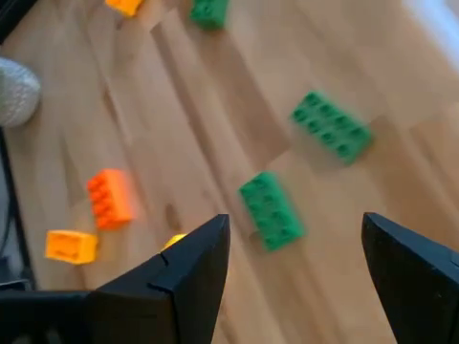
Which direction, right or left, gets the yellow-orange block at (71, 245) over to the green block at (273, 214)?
right

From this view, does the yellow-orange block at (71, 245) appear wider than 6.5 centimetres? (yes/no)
No.

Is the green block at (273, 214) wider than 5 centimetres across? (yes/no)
No.

